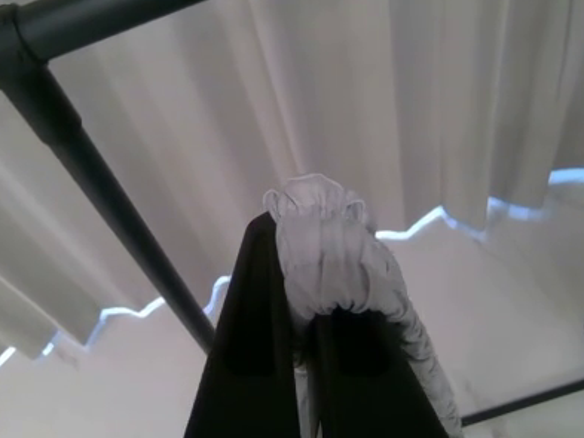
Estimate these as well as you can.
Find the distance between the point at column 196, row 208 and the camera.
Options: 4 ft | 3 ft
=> 4 ft
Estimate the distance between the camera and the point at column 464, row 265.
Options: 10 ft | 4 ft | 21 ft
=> 4 ft
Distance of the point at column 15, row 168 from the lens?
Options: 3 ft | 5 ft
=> 3 ft
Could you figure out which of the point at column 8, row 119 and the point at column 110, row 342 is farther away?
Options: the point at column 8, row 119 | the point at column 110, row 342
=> the point at column 110, row 342
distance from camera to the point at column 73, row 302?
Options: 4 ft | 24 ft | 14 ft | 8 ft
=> 4 ft
